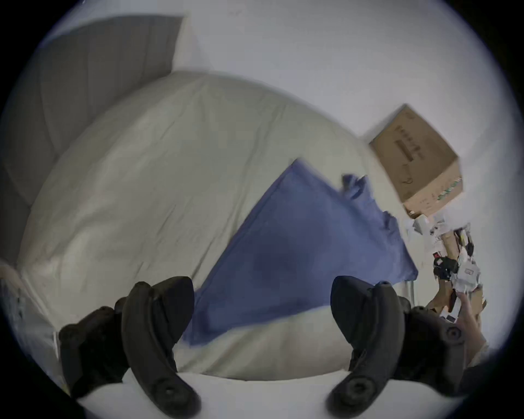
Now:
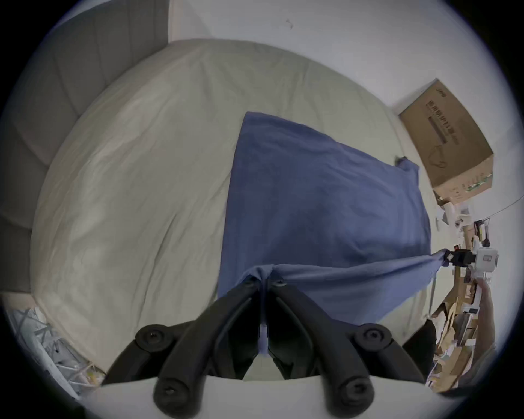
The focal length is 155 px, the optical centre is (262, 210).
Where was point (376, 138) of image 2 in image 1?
[340, 163]
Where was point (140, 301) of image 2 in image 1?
[135, 258]
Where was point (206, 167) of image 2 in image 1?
[201, 171]
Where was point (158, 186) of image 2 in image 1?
[166, 178]
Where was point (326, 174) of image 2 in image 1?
[289, 184]
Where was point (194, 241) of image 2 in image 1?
[188, 216]
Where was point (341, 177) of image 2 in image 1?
[302, 187]
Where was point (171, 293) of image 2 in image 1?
[163, 252]
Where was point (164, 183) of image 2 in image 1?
[171, 177]
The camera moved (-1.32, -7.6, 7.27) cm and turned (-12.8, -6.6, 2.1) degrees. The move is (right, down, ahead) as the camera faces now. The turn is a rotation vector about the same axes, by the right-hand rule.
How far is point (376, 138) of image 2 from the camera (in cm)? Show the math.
In image 1: (340, 163)
Lens distortion: too large to triangulate
Depth ≈ 37.0 cm
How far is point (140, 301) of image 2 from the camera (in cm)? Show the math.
In image 1: (135, 258)
Lens distortion: too large to triangulate
Depth ≈ 12.7 cm
